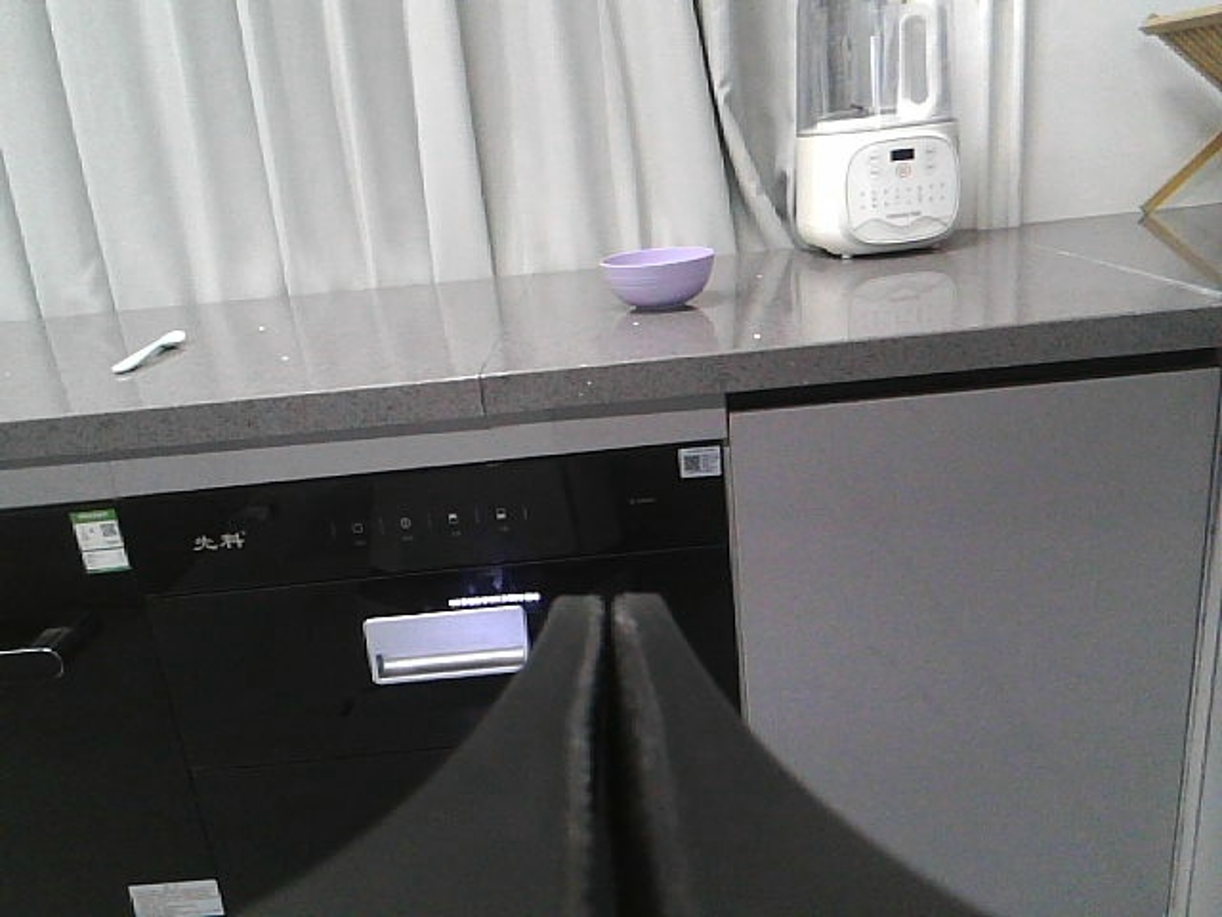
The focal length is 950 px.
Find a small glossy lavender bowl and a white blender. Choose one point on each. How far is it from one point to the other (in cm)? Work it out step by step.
Small glossy lavender bowl: at (652, 277), depth ≈ 105.8 cm
White blender: at (875, 161), depth ≈ 124.8 cm
Offset in the image plane ≈ 34.8 cm
Depth offset = 124.8 - 105.8 = 19.0 cm
Straight-line distance = sqrt(offset in the image plane^2 + depth offset^2) = sqrt(34.8^2 + 19.0^2) = 39.6 cm
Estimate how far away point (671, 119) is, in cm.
144.7
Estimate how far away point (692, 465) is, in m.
0.93
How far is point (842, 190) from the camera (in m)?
1.27
